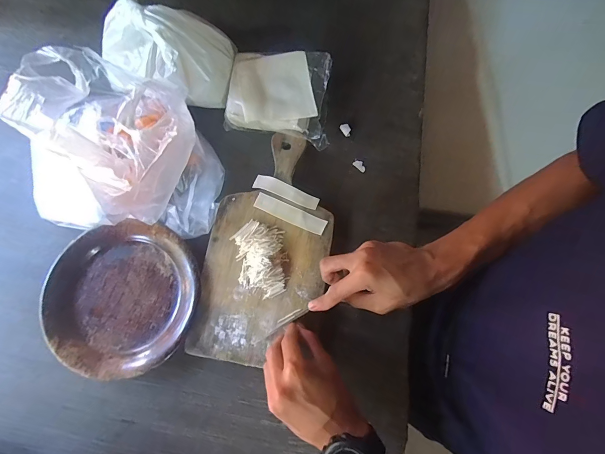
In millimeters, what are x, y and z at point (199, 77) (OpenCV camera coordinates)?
(-138, -201, 426)

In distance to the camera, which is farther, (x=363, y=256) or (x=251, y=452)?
(x=251, y=452)

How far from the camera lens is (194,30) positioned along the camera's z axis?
410 millimetres

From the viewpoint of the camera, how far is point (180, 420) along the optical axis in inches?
15.12

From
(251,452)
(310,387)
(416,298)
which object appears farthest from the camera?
(251,452)

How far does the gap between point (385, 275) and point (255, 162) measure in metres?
0.257

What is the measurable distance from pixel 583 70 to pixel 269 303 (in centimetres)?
99.8

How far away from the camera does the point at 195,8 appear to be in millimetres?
518

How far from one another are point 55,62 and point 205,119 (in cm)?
18.4

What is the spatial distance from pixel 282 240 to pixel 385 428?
0.259m

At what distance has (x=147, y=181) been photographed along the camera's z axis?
0.285 meters

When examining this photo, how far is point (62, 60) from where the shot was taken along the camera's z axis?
15.32 inches

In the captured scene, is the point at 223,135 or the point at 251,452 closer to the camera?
the point at 251,452

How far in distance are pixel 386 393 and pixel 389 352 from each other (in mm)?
47

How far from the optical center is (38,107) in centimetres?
33.1

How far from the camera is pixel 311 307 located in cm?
38.0

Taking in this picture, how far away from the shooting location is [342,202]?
44.7 cm

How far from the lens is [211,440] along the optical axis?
0.379 metres

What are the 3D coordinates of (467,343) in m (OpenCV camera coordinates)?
(0.177, 0.125, 0.340)

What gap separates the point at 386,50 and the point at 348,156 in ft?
0.628

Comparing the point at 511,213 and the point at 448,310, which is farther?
the point at 448,310

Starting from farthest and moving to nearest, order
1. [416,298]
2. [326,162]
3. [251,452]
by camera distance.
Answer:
[326,162] > [251,452] > [416,298]

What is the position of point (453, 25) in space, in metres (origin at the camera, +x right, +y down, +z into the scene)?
(0.359, -0.481, 0.756)
